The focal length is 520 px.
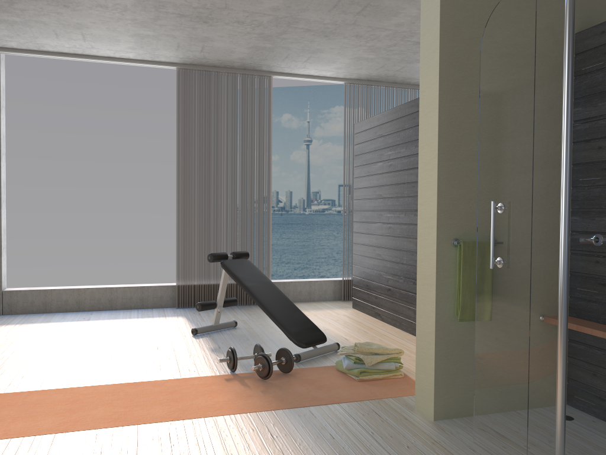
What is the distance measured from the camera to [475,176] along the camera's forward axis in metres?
2.84

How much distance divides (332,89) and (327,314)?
31.5m

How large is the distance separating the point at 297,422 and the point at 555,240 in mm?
1592

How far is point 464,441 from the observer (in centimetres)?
256

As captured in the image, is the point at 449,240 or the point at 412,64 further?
the point at 412,64

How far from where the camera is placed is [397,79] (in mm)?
6505

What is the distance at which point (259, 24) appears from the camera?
4.64 meters

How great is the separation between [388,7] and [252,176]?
263cm

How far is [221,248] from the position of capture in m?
6.17

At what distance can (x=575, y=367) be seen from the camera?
6.59ft

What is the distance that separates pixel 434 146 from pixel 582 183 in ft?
3.00

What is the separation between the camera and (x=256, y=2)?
163 inches

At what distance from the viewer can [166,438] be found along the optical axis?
2.57 meters

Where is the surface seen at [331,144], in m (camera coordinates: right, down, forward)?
(1.95, -5.64, 35.60)

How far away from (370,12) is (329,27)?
49 centimetres

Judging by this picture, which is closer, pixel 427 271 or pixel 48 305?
pixel 427 271

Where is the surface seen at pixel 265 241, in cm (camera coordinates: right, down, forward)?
(-45, 17, 627)

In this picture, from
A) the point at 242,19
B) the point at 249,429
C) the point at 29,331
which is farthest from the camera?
the point at 29,331

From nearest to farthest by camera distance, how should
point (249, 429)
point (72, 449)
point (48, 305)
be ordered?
point (72, 449), point (249, 429), point (48, 305)

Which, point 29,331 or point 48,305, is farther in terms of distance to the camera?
point 48,305

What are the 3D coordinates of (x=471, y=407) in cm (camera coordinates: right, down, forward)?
(92, 99, 287)

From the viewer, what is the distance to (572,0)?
1954 millimetres

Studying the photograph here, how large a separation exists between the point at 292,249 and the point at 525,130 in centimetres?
3432
